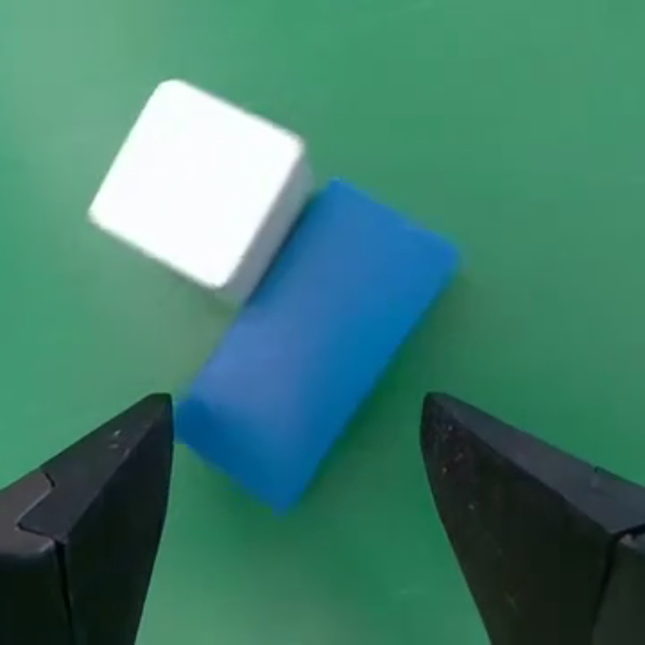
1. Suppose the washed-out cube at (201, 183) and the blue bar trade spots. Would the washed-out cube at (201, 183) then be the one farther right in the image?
yes
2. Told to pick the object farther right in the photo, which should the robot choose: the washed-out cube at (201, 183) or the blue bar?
the blue bar
